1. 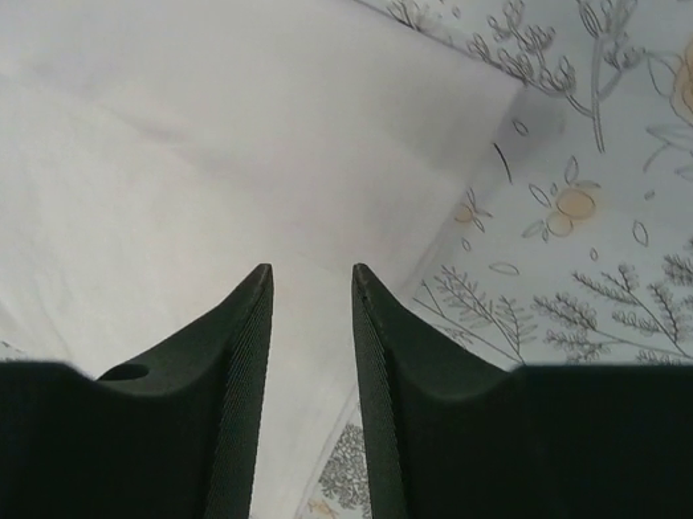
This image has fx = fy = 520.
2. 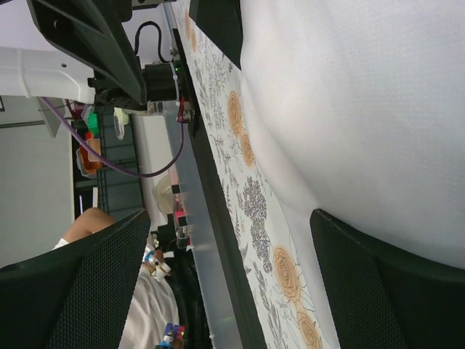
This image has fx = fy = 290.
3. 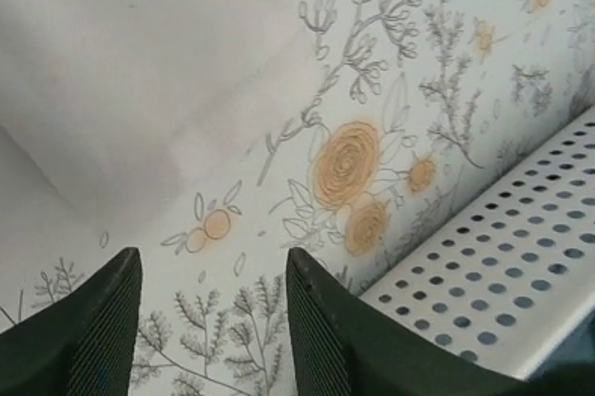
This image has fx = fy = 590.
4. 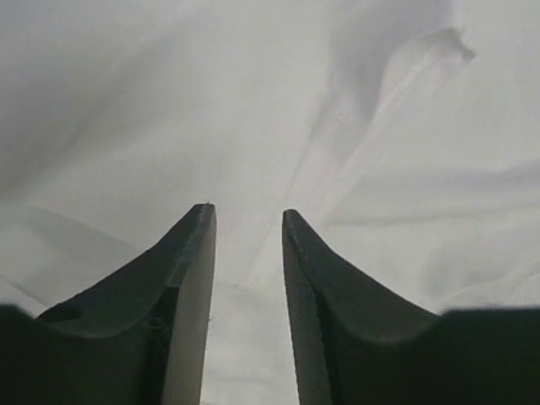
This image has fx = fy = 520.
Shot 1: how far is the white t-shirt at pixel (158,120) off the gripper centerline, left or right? left by 0.079 m
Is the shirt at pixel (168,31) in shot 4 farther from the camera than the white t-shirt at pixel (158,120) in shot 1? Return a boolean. false
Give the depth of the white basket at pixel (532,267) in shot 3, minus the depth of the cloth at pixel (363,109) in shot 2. 0.160 m
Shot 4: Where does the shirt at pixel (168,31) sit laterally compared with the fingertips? left by 0.026 m
